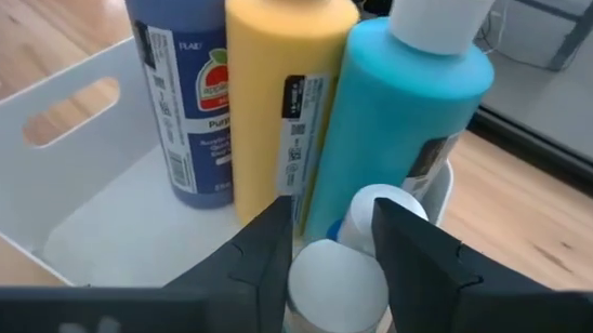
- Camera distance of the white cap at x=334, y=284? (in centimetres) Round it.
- Somewhere near 9cm.
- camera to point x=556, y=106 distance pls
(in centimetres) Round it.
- Close to 185cm.
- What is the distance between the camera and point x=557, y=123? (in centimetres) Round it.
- 175cm or so.
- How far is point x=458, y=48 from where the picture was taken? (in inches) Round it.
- Its depth is about 4in.
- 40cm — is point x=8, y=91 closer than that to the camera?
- yes
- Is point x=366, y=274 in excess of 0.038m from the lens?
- yes
